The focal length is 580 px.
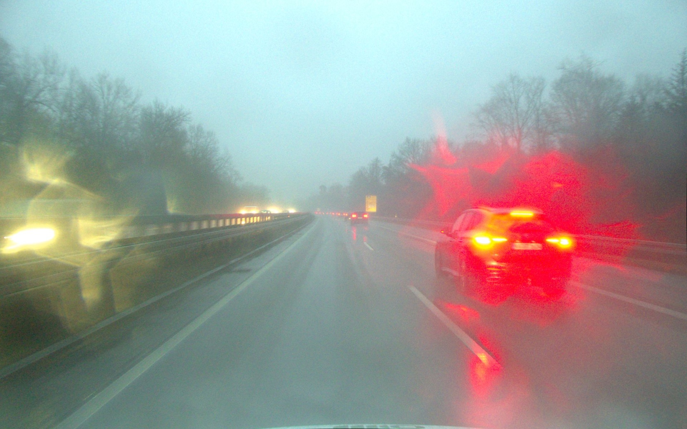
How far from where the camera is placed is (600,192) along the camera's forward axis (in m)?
8.84

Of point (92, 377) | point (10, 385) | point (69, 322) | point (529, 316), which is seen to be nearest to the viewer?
point (10, 385)

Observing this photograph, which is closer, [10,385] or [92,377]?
[10,385]

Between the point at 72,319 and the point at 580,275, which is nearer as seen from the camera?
the point at 72,319

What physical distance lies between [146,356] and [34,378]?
3.79 ft

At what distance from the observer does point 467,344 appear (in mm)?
6887

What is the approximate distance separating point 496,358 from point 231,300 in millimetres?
5276

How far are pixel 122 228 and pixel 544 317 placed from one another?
24.9 ft

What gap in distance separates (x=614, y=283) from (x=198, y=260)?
1016cm

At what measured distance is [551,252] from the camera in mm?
8974

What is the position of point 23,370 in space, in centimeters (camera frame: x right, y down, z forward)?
(-297, 139, 527)

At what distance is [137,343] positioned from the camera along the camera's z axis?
681cm

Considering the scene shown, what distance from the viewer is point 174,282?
1098 cm

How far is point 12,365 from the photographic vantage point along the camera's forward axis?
208 inches

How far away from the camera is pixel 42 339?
6224 millimetres

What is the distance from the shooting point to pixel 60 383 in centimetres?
525

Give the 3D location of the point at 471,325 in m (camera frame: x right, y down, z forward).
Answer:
(1.61, 1.44, 7.59)

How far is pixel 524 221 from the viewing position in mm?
9022

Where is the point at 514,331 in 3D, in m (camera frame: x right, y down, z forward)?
(2.41, 1.68, 8.44)

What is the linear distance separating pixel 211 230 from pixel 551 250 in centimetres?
1248

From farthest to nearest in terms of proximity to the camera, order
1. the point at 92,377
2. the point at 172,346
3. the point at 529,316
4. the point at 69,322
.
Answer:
the point at 529,316 > the point at 69,322 > the point at 172,346 > the point at 92,377

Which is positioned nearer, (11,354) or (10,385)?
(10,385)

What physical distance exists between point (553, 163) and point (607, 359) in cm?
367
